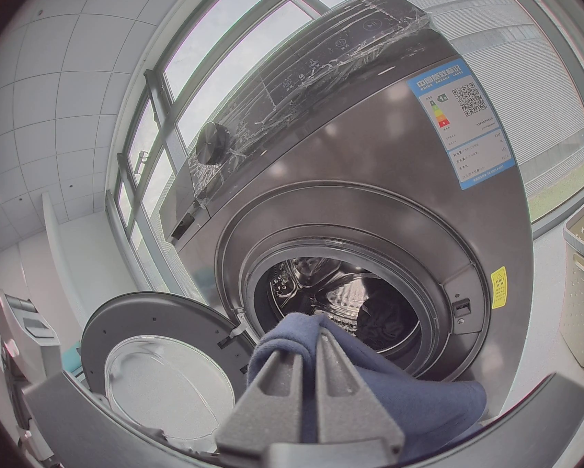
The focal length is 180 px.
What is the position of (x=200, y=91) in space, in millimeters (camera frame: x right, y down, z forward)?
(-785, -1177, 1151)

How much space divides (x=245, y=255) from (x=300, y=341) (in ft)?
0.761

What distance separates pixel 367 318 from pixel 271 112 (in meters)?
0.461

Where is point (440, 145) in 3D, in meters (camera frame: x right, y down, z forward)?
(0.126, -0.076, 0.113)

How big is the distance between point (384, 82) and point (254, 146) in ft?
0.489

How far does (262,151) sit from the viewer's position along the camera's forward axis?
192mm

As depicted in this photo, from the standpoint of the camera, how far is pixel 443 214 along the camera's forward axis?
0.430 feet

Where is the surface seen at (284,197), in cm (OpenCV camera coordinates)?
(-0.9, -4.3, 20.8)

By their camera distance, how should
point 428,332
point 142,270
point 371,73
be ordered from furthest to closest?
point 142,270, point 428,332, point 371,73

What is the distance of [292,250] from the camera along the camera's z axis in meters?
0.227

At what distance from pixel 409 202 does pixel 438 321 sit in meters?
0.155

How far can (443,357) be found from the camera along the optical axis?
0.170 m

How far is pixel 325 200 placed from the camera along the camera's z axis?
18.7 cm

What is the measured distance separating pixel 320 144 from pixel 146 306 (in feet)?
1.310

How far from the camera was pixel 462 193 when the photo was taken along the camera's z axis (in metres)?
0.115

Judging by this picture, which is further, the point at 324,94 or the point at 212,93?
the point at 212,93

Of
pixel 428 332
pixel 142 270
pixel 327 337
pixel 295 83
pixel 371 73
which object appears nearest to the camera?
pixel 327 337

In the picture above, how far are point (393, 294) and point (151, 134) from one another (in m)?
2.447

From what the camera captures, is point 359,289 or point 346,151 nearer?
point 346,151

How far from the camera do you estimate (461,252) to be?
132 millimetres

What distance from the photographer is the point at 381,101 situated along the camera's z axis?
12.3cm

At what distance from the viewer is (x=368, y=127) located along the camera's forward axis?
5.38 inches

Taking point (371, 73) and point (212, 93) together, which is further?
point (212, 93)
